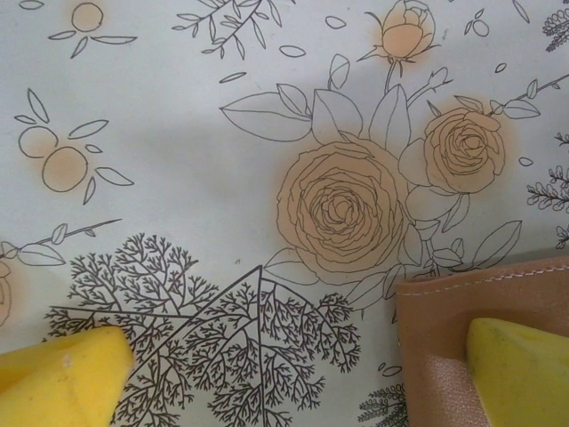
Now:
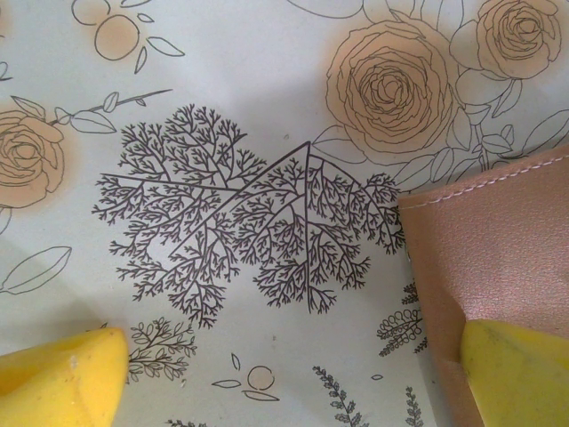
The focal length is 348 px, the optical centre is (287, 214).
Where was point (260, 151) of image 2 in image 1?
[211, 277]
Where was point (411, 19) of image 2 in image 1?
[359, 139]
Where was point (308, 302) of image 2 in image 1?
[263, 425]
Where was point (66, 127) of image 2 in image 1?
[13, 261]
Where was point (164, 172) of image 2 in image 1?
[114, 302]
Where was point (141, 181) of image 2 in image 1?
[92, 311]
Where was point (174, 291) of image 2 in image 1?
[127, 421]
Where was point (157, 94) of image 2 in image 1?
[107, 224]
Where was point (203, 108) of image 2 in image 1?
[153, 236]
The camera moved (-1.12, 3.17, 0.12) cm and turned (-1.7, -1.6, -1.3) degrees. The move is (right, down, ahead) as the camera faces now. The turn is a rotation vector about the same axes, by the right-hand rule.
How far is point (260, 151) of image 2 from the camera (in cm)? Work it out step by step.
In image 1: (211, 277)
Lens distortion: small
With the camera's turn undone = (211, 277) rotated by (1.7, 1.6, 1.3) degrees = (220, 264)
Shift in y = 264 - 151 = 113 px
Pixels from centre = 264 - 214 = 50 px
Depth = (focal length · move down - pixels from centre · move ahead) / shift = (348 · 3.17 - 50 · 0.12) / 113 = (1103.16 - 6) / 113 = 1097.16 / 113 = 9.7 cm
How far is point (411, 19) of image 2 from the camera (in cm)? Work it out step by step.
In image 1: (359, 139)
Lens distortion: small
With the camera's turn undone = (359, 139) rotated by (1.7, 1.6, 1.3) degrees = (372, 129)
Shift in y = 129 - 19 = 110 px
Pixels from centre = 129 - 214 = -85 px
Depth = (focal length · move down - pixels from centre · move ahead) / shift = (348 · 3.17 - (-85) · 0.12) / 110 = (1103.16 - (-10.2)) / 110 = 1113.36 / 110 = 10.1 cm
